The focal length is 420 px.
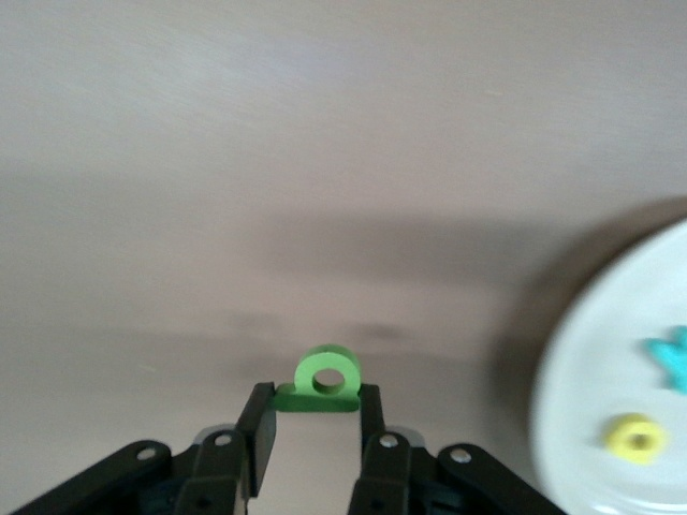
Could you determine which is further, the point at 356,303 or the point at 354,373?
the point at 356,303

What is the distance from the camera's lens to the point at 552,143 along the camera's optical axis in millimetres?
187

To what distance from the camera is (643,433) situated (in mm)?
212

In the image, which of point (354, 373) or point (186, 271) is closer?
point (354, 373)

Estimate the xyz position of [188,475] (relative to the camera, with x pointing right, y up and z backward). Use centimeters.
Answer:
(-4.2, -5.7, -10.8)

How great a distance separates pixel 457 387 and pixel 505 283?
60 millimetres

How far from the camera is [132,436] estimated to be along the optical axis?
0.724ft

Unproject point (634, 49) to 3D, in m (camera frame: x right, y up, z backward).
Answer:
(0.125, 0.091, -0.178)

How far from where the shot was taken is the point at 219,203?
0.193 m

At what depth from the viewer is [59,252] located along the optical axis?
0.197 metres

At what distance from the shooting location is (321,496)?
23.1cm

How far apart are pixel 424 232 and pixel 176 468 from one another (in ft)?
0.451

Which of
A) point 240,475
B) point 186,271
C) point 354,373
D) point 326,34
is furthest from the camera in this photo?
point 186,271

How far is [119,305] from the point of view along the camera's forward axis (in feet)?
0.668

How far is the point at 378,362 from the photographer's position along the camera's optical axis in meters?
0.212

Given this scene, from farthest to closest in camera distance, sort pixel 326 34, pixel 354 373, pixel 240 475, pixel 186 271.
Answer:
pixel 186 271 > pixel 326 34 > pixel 354 373 > pixel 240 475

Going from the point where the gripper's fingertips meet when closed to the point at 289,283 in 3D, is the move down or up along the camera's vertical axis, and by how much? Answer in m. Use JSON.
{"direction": "up", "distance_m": 0.048}

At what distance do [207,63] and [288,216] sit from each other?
0.074 metres

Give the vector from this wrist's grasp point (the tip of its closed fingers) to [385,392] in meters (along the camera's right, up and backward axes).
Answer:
(0.031, -0.009, -0.052)

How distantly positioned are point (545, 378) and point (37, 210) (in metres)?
0.249

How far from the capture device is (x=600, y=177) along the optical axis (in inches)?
7.49

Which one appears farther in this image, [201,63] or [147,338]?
[147,338]

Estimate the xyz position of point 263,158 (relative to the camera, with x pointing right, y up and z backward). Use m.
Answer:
(-0.037, 0.046, -0.188)

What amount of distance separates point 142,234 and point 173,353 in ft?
0.203

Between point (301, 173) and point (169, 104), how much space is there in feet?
0.214

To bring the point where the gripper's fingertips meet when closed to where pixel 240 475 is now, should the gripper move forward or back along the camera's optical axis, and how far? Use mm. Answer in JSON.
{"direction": "back", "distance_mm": 60}

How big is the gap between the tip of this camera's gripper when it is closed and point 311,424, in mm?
63
